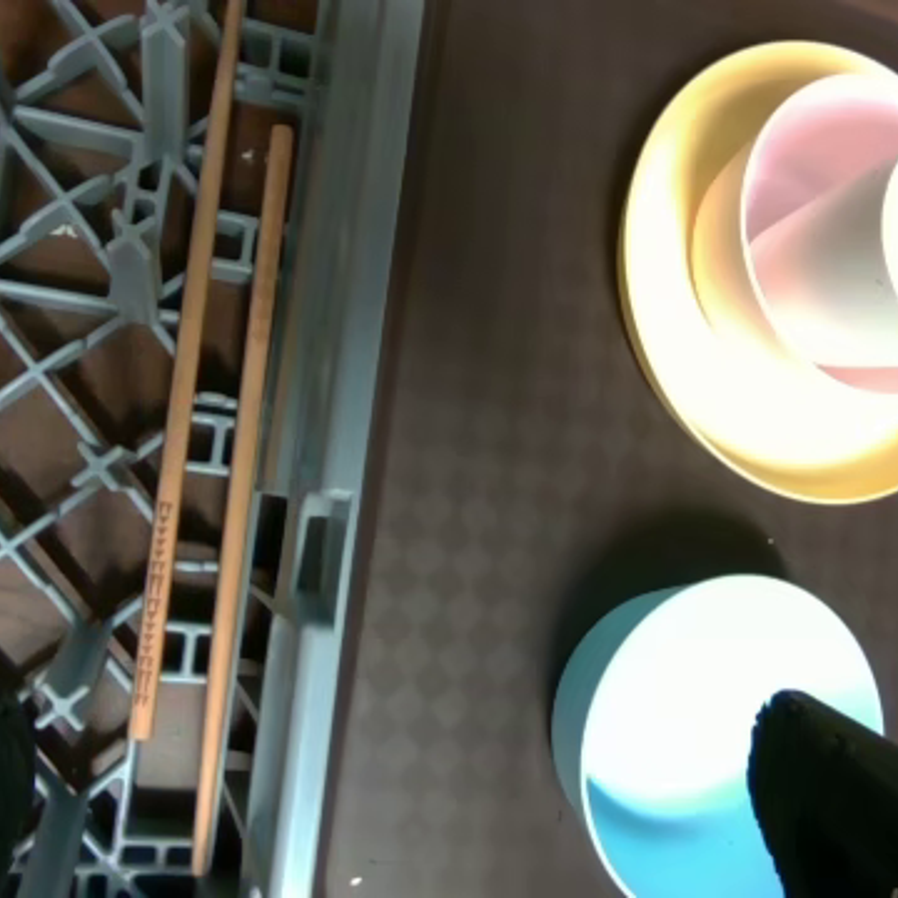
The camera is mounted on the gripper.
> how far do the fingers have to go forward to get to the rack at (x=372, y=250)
The axial distance from the jaws to the rack at (x=372, y=250) is 4.8 in.
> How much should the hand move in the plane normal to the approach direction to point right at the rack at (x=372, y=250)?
In the gripper's own frame, pointing the fingers straight at the rack at (x=372, y=250) calls for a shift of 0.1 in left and 1.2 in up.
